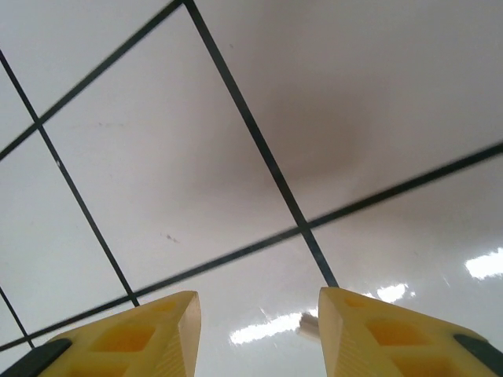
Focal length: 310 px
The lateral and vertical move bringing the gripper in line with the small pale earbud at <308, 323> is 2.2 cm right and 3.6 cm down.
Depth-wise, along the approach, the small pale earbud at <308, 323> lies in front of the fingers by 2.4 cm.
